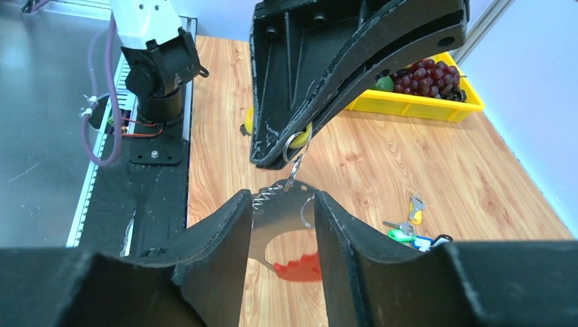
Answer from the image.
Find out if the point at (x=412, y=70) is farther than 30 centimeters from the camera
Yes
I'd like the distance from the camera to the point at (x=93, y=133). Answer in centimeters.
42.9 centimeters
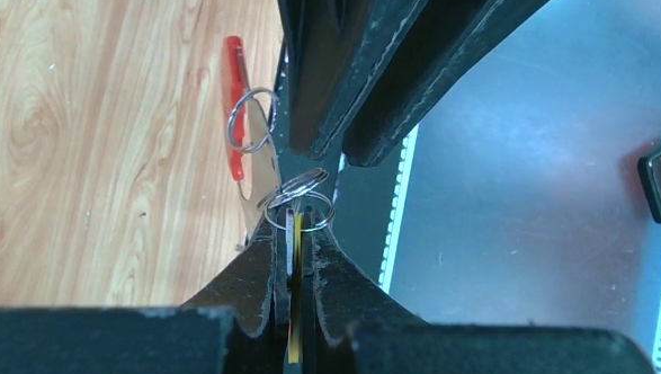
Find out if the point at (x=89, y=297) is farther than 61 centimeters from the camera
No
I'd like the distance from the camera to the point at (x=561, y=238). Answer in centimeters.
50.2 centimeters
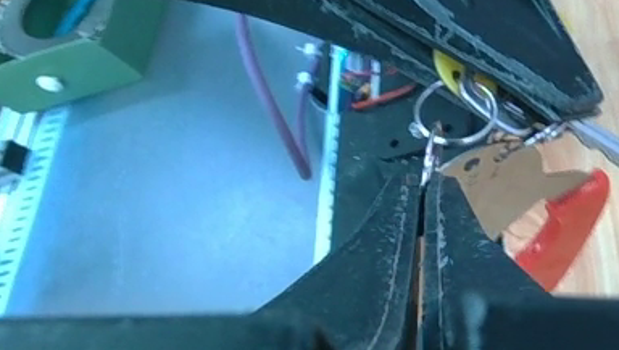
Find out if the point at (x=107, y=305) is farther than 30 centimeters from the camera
Yes
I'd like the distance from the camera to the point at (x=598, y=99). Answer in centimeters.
15.2 centimeters
